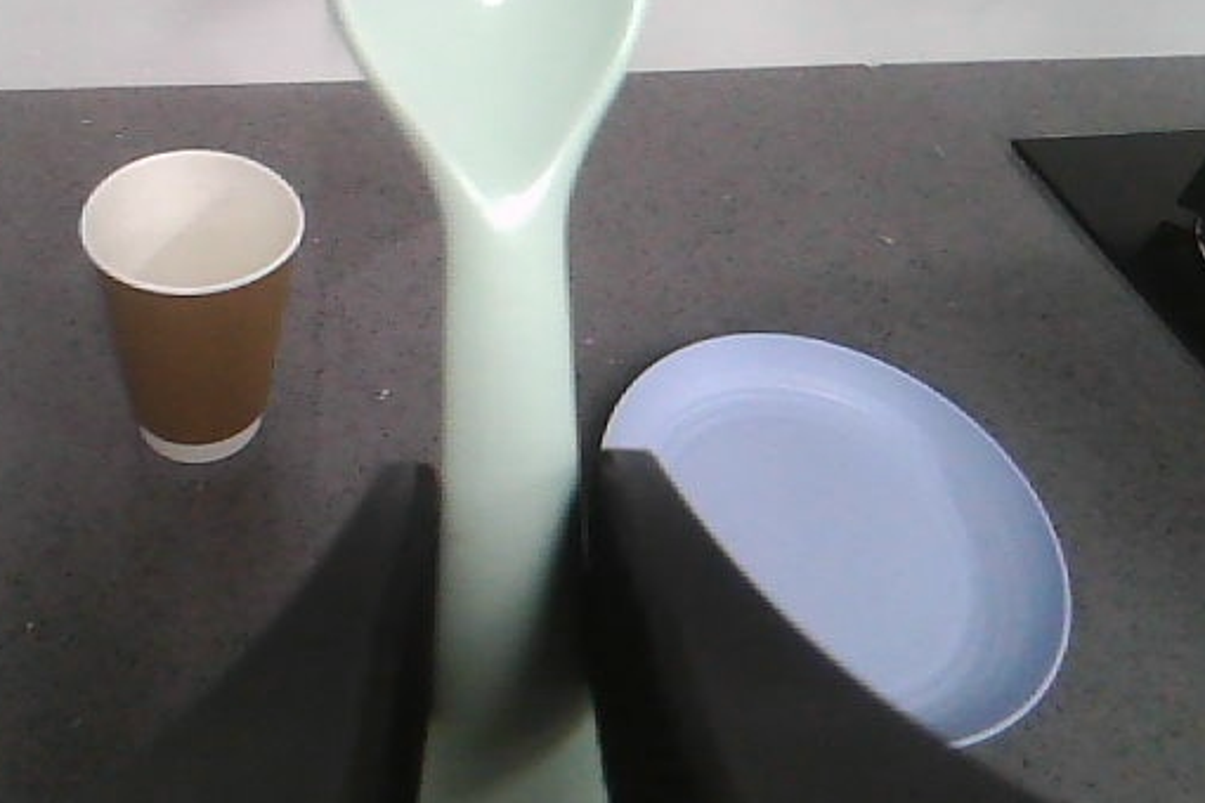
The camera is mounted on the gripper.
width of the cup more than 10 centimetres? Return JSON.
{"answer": false}
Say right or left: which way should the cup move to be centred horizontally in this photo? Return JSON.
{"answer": "right"}
